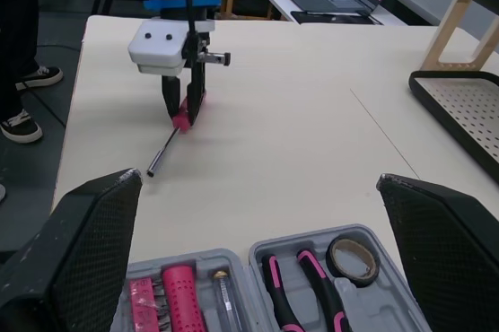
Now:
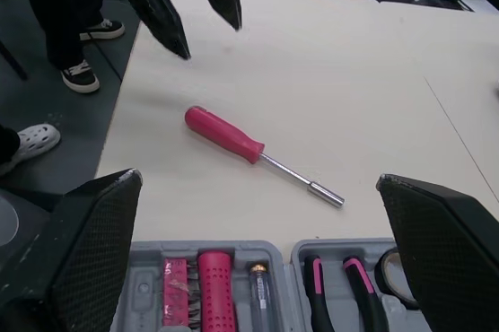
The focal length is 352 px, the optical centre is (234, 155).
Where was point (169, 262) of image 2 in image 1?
[134, 283]
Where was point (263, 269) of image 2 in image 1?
[224, 274]
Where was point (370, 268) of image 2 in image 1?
[321, 257]
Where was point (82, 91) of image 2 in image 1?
[24, 141]
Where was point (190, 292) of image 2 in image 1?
[158, 308]
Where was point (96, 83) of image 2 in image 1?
[38, 131]
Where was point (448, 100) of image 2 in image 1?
[370, 103]
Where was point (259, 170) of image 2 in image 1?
[210, 186]
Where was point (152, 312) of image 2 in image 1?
out of view
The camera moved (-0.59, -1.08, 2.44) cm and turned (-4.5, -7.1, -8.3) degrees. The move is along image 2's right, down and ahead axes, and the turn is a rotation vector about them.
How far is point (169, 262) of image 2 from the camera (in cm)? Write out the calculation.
In image 1: (134, 283)
Lens distortion: small
Corrected for the turn = (134, 283) rotated by (4.5, 7.1, 8.3) degrees = (167, 238)
Disparity in y = 238 − 262 = -24 px
Pixels from centre = 238 − 155 = 83 px
Depth = (focal length × move down − pixels from centre × move ahead) ÷ disparity = (352 × (-1.08) − 83 × 2.44) ÷ (-24) = (-380.16 − 202.52) ÷ (-24) = -582.68 ÷ (-24) = 24.3 cm
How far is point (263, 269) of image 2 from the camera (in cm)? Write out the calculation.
In image 1: (224, 274)
Lens distortion: small
Corrected for the turn = (224, 274) rotated by (4.5, 7.1, 8.3) degrees = (253, 245)
Disparity in y = 245 − 269 = -24 px
Pixels from centre = 245 − 155 = 90 px
Depth = (focal length × move down − pixels from centre × move ahead) ÷ disparity = (352 × (-1.08) − 90 × 2.44) ÷ (-24) = (-380.16 − 219.6) ÷ (-24) = -599.76 ÷ (-24) = 25.0 cm
